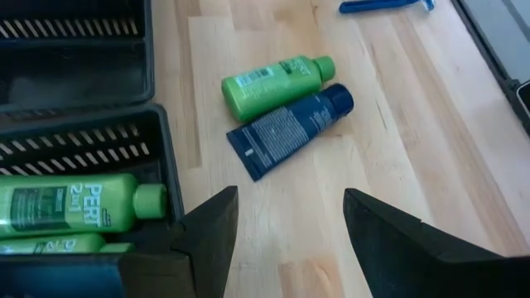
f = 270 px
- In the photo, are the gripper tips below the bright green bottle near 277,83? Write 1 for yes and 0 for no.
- 1.
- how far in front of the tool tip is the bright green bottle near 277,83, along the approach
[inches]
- 5.0 inches forward.
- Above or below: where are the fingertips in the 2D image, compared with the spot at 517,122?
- Below.
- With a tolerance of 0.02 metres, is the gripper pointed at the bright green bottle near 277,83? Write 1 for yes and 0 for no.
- 0
